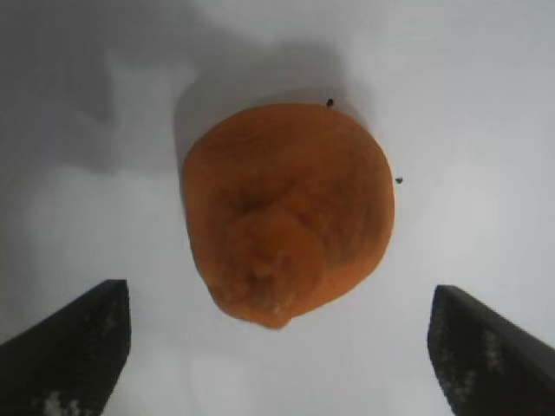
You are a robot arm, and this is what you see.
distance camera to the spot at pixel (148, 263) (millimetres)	163
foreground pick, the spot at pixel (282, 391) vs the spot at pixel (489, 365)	spot at pixel (489, 365)
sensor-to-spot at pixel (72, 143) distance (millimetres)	151
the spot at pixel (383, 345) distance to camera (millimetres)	167
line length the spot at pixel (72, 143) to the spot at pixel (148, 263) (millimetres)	49
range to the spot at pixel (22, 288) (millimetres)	169
